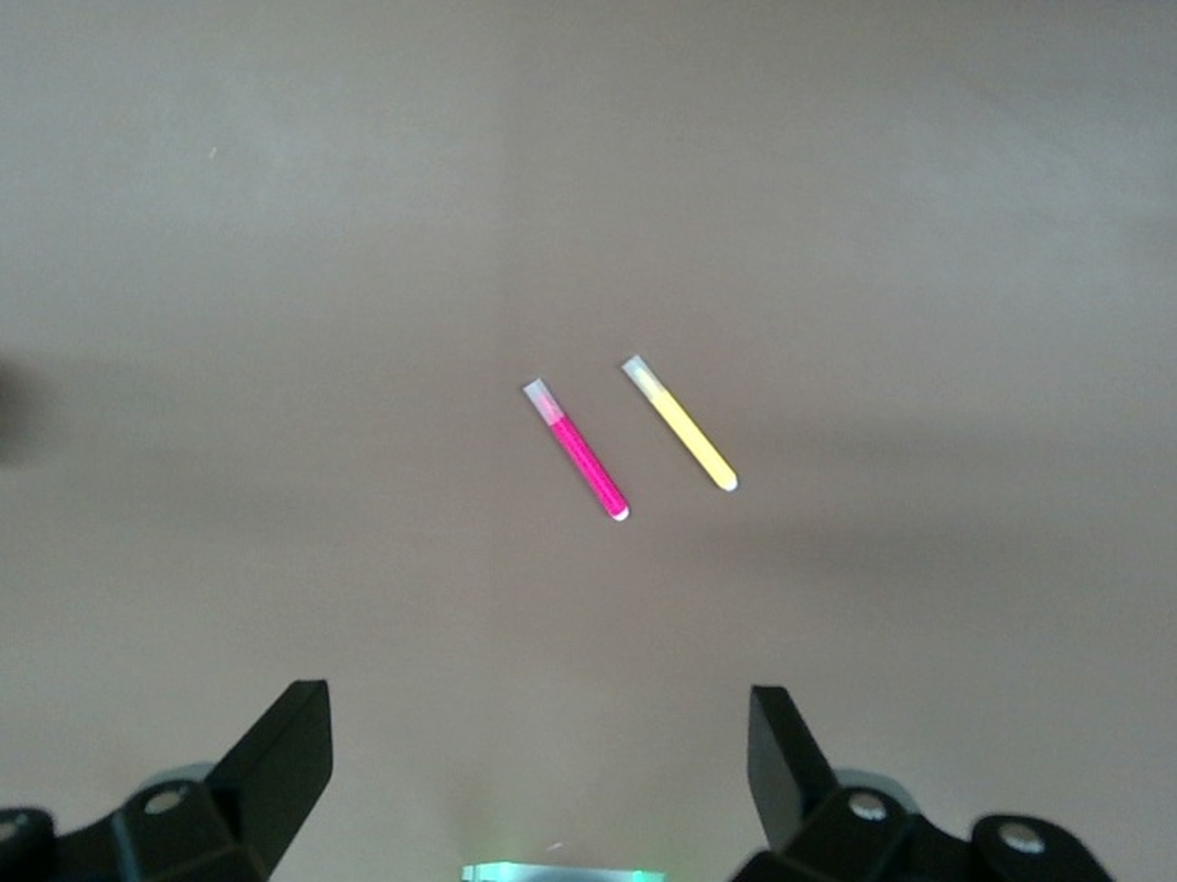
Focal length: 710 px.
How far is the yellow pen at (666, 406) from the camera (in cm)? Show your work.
Actual size ≈ 13.4 cm
Edges: (628, 359), (733, 487)
Size in the image = √((733 − 628)² + (487 − 359)²) = 166 px
Distance = focal length × actual size / size in the image = 710 × 13.4 / 166 = 57.3 cm
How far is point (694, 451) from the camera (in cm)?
56.4
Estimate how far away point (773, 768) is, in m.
0.129
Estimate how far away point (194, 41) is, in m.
0.498
